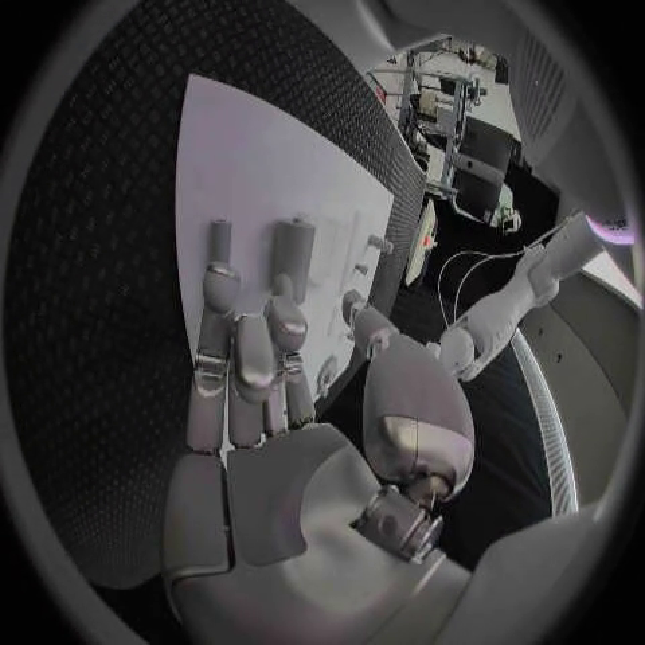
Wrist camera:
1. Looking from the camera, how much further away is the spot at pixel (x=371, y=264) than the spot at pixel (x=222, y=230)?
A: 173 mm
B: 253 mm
B
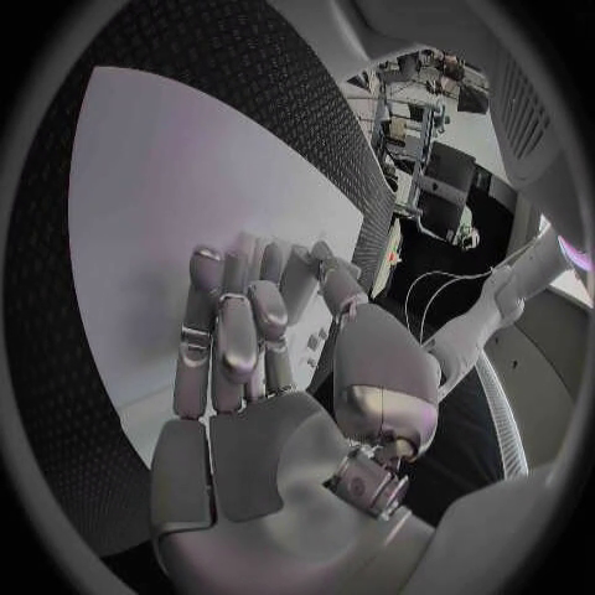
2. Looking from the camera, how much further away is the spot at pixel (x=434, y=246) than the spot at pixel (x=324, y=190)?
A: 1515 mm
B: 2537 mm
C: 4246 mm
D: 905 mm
A
